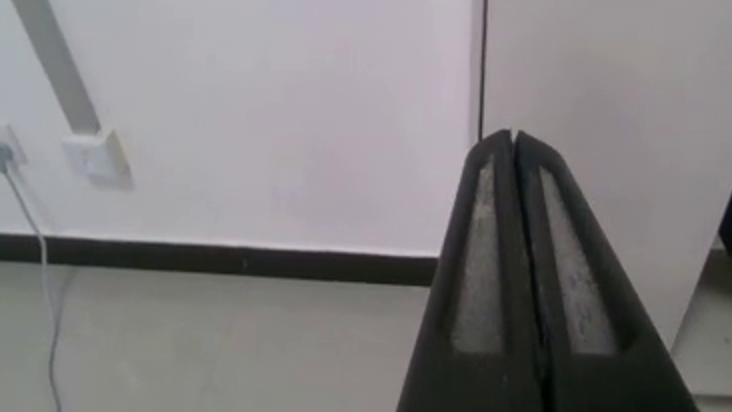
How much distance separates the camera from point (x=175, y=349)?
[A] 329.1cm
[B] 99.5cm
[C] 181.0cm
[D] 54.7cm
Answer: B
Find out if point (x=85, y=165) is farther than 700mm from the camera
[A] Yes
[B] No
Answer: A
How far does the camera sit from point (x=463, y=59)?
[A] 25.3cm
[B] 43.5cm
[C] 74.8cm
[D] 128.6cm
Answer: C
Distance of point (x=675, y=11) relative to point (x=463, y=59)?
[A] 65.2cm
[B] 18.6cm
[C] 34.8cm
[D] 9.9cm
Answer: C
